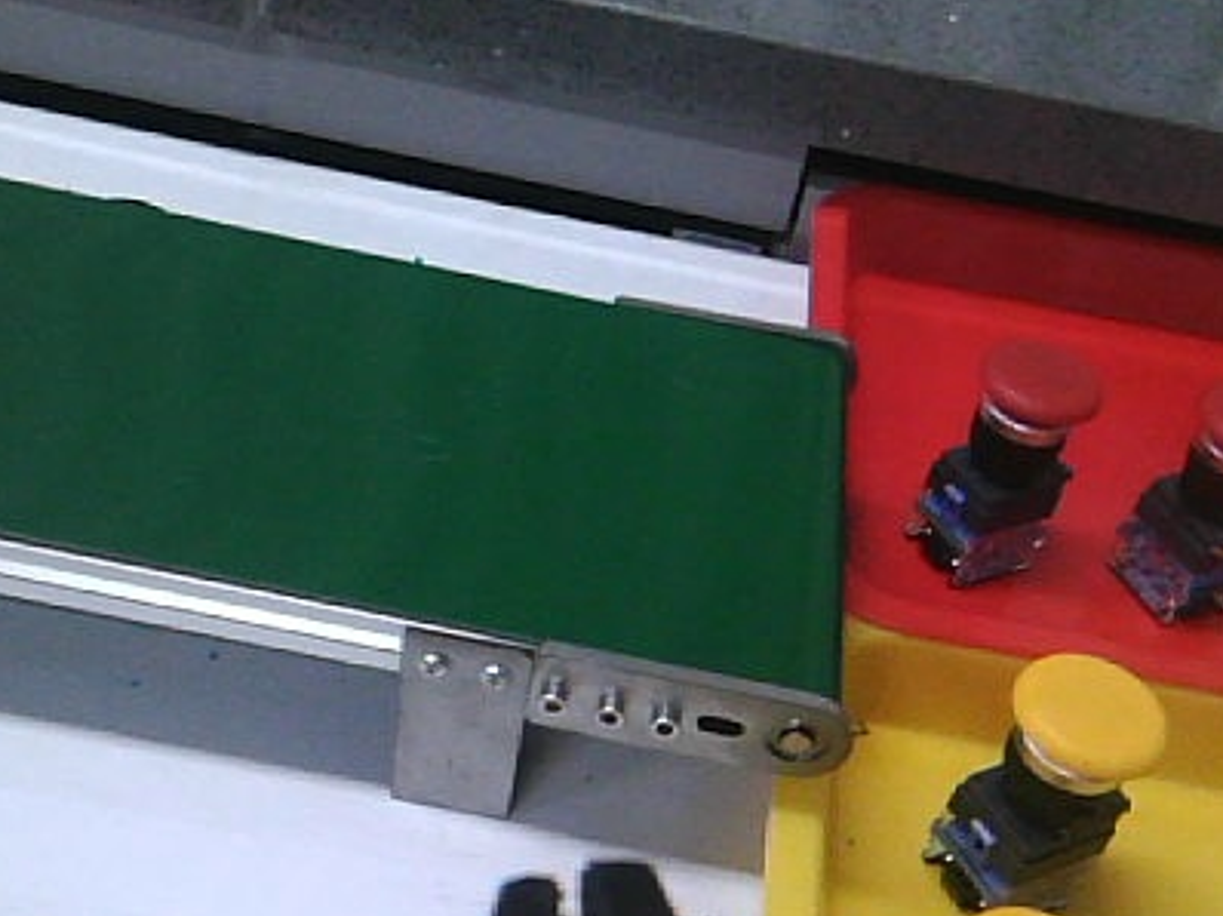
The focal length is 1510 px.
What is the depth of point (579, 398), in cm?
44.0
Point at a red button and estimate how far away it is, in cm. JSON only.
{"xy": [1043, 382], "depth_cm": 45.9}
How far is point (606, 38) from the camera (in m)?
0.578
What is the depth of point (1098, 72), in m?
0.582
